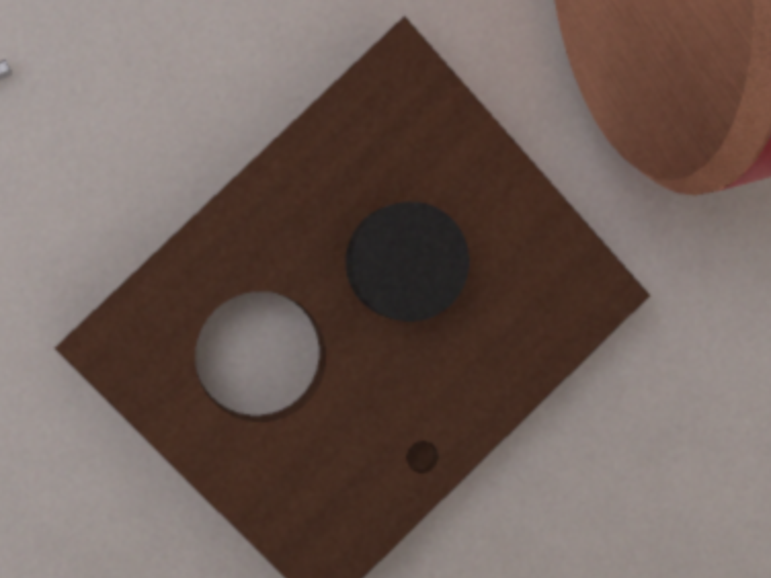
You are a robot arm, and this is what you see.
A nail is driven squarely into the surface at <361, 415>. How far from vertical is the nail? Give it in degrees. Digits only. 0
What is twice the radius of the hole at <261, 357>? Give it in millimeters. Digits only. 28
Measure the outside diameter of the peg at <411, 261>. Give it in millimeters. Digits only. 25
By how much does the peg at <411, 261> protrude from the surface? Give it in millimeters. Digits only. 9
